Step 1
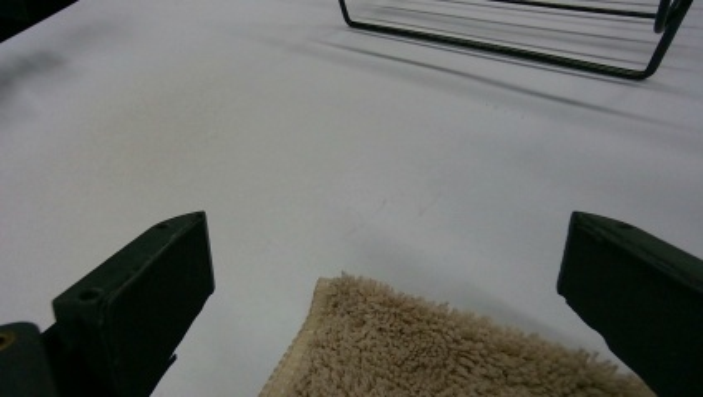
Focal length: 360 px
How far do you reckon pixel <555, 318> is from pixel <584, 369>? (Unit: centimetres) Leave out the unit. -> 2.0
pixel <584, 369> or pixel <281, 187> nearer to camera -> pixel <584, 369>
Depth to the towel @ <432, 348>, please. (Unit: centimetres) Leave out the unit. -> 12.4
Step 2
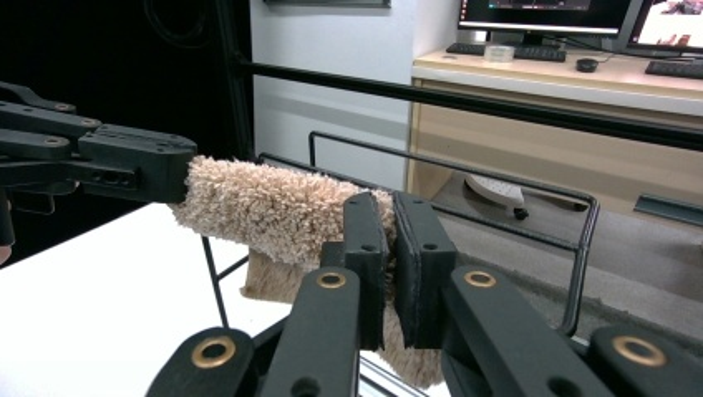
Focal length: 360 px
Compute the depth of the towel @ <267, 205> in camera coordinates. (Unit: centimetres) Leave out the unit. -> 13.4
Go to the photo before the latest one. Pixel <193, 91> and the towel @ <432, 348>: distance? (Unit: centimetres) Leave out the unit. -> 25.6
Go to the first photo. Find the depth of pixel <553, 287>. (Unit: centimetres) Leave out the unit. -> 12.9
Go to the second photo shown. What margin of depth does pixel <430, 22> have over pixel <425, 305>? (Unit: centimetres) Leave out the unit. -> 128.3
